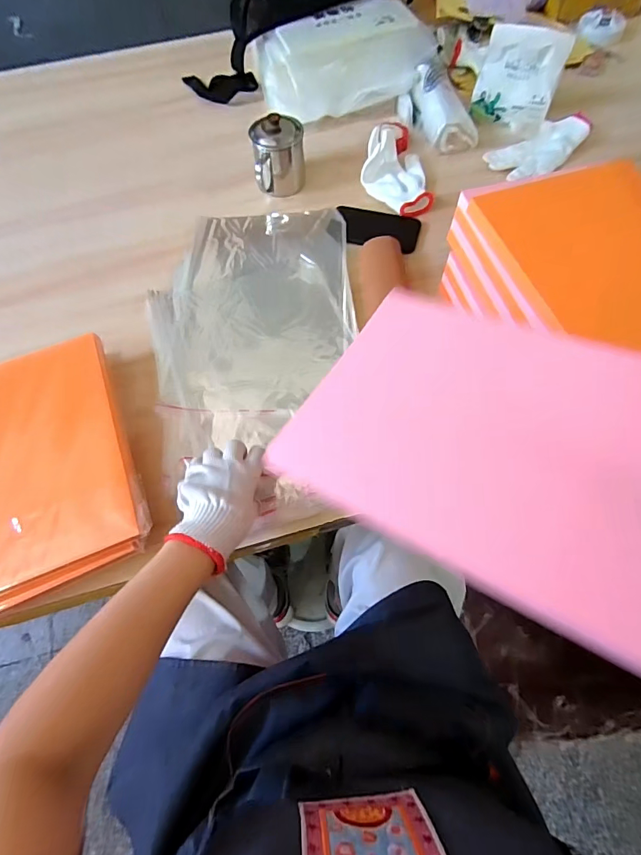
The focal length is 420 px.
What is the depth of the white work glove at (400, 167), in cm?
74.9
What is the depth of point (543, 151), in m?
0.742
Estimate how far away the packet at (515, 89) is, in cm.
75.5
